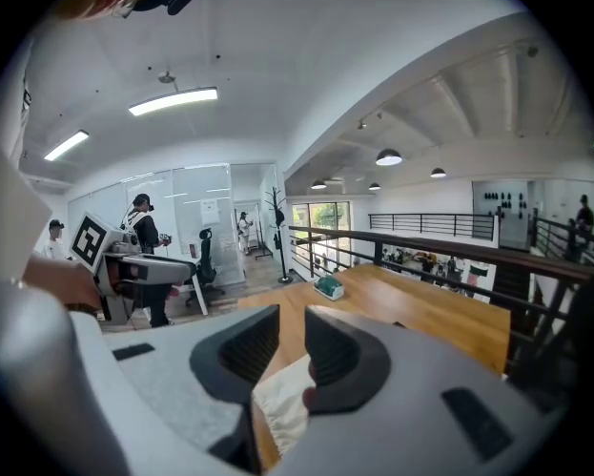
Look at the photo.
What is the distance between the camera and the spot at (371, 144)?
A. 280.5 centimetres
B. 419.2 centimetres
B.
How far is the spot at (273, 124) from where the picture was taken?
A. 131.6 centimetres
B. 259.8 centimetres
B.
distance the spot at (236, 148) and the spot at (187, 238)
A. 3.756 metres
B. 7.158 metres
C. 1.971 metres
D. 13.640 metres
C.
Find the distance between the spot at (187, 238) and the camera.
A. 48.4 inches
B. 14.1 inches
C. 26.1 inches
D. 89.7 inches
D.
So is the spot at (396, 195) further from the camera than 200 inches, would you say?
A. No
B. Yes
B.
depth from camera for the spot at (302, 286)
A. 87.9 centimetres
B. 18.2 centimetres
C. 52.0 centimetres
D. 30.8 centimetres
A.
